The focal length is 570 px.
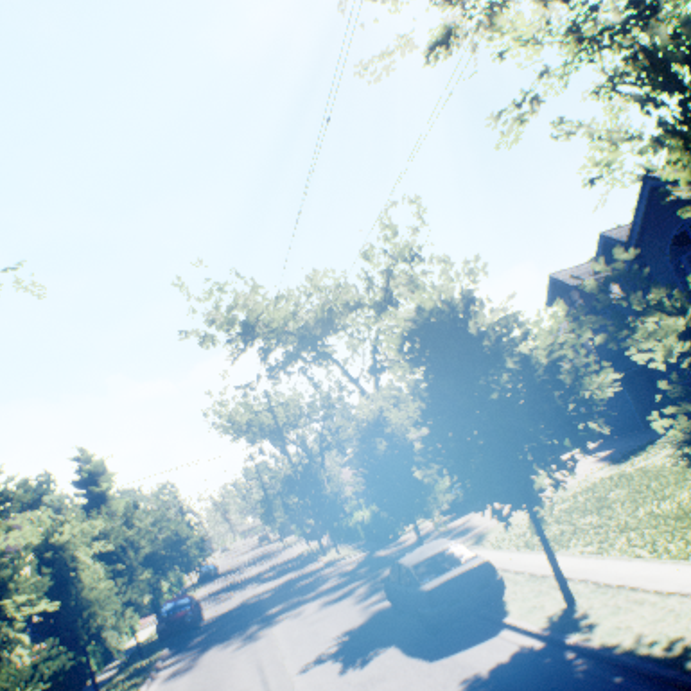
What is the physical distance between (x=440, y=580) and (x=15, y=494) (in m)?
8.89

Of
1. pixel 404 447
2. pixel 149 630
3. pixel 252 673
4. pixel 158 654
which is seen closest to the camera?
pixel 252 673

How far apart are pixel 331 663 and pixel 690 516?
9.56 metres

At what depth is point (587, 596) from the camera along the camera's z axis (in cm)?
1097

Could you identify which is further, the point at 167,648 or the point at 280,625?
the point at 167,648

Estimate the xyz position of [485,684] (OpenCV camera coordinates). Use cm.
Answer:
(225, 552, 879)

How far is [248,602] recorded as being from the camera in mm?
28817

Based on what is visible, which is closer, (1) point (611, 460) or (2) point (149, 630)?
(1) point (611, 460)

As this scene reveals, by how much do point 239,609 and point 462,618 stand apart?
19.1 metres

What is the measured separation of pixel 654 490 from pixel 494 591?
8.45 m

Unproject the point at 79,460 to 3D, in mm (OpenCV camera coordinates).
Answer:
(-22128, 9804, 45733)

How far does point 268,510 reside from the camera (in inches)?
2569

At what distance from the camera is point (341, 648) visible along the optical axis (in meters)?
13.7

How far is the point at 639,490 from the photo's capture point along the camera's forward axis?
18.4 metres

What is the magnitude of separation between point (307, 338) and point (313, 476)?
9.32 m

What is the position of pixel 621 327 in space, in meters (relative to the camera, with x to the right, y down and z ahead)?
(2.58, -0.11, 5.60)

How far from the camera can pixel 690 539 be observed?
1253 centimetres

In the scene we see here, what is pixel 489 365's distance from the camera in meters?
11.7

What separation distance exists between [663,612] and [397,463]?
31.4ft

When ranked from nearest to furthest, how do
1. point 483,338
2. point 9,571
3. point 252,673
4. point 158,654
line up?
point 9,571, point 483,338, point 252,673, point 158,654

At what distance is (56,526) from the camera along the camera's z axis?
17.0 meters

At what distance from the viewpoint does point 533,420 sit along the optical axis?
1111cm
